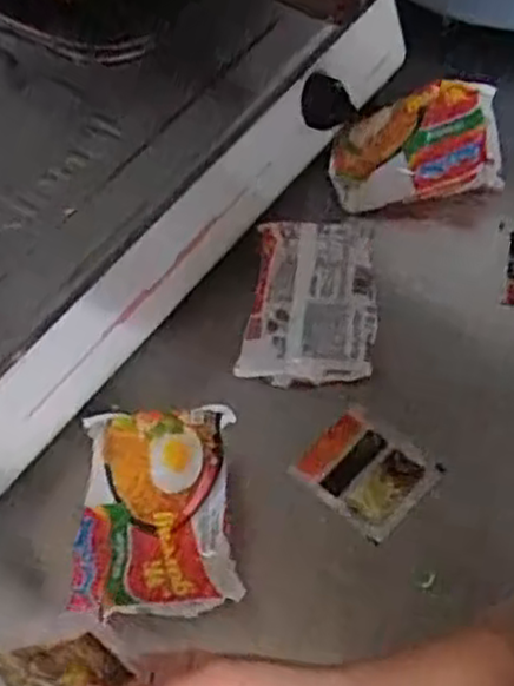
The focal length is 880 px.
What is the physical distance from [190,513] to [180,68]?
34.2cm

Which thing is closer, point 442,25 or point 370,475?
point 370,475

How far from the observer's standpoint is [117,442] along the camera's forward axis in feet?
1.979

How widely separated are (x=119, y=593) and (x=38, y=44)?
17.13 inches

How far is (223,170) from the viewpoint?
0.700m

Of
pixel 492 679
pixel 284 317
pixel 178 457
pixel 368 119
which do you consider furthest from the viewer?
pixel 368 119

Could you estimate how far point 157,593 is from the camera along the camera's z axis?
54.8 centimetres

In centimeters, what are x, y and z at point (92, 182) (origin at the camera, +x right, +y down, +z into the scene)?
(-11.3, -11.1, 63.6)

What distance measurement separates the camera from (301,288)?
66.7 cm

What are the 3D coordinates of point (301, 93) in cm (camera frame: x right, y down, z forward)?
(3.6, -20.0, 72.1)

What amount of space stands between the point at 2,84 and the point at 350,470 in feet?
1.251

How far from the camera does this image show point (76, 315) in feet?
2.023

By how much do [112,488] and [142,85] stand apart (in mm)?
318

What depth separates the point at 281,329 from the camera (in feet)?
2.156

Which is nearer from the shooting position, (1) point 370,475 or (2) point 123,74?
(1) point 370,475

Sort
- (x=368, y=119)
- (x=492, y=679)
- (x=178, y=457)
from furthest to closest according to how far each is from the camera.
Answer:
(x=368, y=119), (x=178, y=457), (x=492, y=679)

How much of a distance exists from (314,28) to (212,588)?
16.04 inches

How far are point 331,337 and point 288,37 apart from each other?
22.9 centimetres

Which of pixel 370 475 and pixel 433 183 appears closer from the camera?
pixel 370 475

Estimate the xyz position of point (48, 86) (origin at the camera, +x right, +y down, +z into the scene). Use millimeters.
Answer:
(-151, -187, 675)

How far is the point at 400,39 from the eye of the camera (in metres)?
0.818

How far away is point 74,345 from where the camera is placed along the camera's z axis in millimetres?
625

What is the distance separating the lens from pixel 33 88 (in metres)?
0.674
